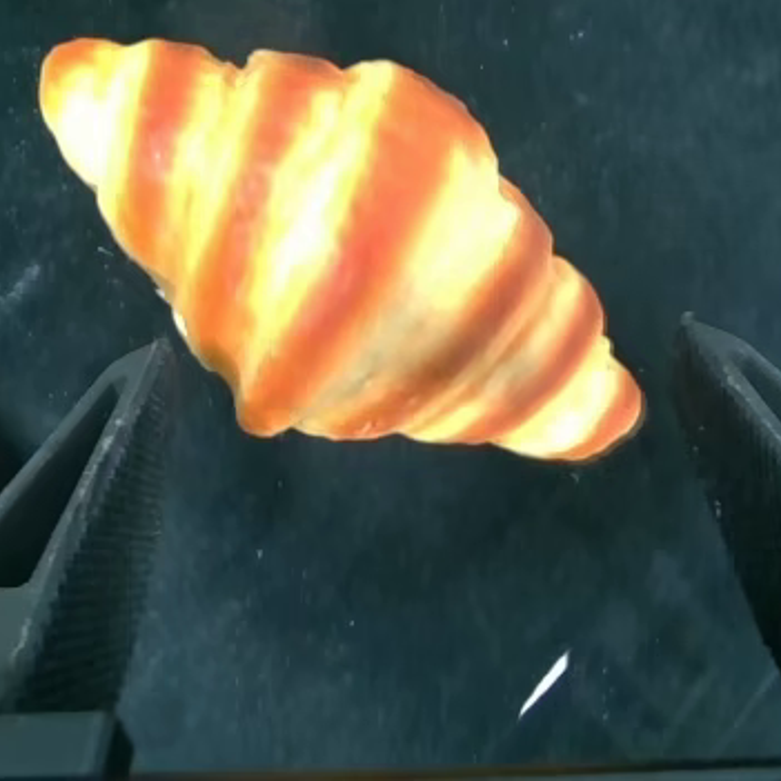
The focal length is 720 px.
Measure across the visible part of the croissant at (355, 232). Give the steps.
Actual size ≈ 7.4 cm
Edge pixels: (187, 346), (490, 142)
Size in the image = √((490 - 187)² + (346 - 142)²) = 365 px
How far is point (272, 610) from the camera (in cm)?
17.0
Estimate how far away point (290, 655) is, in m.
0.172
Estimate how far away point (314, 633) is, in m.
0.174
